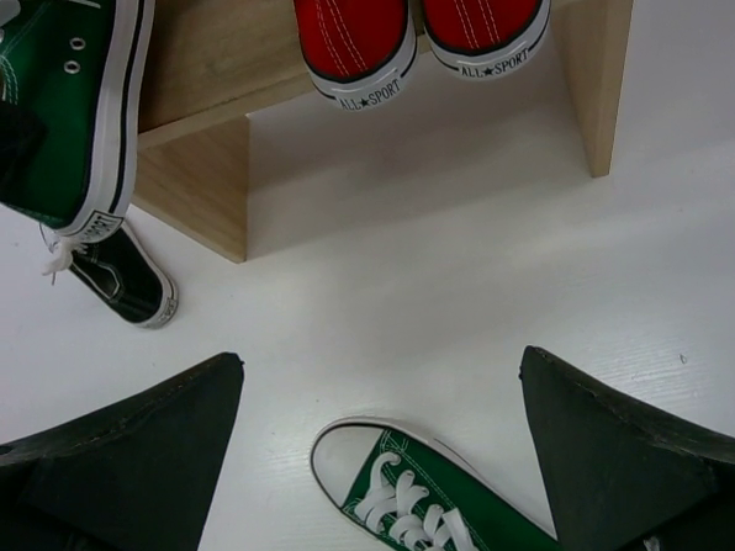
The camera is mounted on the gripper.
- To hold on to the shelved shoe at column 484, row 40 for as long as possible while panning, which way should the camera go, right or left?
a) left b) right
- b
- Starting above the green shoe at column 72, row 54, does the gripper need to move left in the image to reach the shelved shoe at column 484, row 40?
a) no b) yes
- a
- Is the gripper's horizontal pixel coordinate smaller or larger than the green shoe at column 72, row 54's, when x is measured from the left edge of the camera image?
a) larger b) smaller
- a
